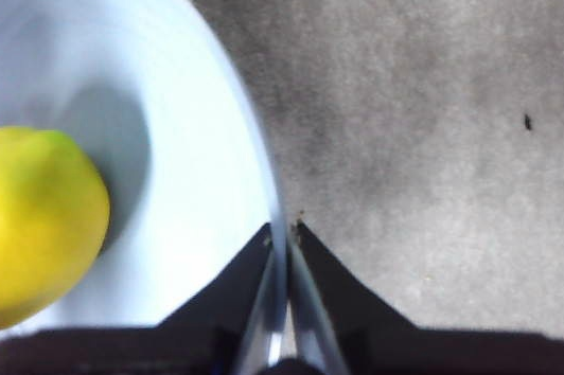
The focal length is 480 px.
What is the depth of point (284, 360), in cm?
7.2
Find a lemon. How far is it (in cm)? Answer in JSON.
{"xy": [15, 224], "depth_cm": 15.4}
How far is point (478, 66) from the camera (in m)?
0.169
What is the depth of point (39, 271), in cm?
16.0
